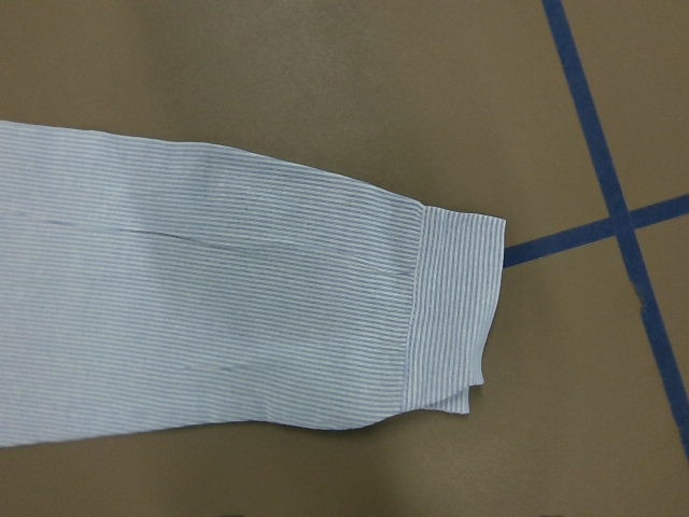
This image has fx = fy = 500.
Estimate the camera's range to the surface at column 178, row 67. In mm, please. Answer in JSON. -> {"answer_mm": 271}
How far away does the surface at column 378, row 274 sit from the point where this was shot in mm? Answer in JSON. -> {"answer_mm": 259}
Give the 3D distance separating the surface at column 544, row 169 and the surface at column 557, row 298. In mm, please. Answer in JSON. -> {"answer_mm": 69}
i need the depth for the surface at column 544, row 169
In mm, please. Answer in JSON. -> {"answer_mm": 264}
Camera-to-surface at column 557, row 298 range in mm? Answer in JSON. -> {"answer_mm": 263}
distance camera the surface at column 491, row 144
In mm, please. Answer in JSON. -> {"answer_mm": 265}
Let me know whether the surface at column 458, row 56 is farther from the camera than 500 mm. Answer in JSON. -> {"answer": false}
Quick one: depth of the surface at column 317, row 120 in mm? Answer in JSON. -> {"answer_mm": 269}
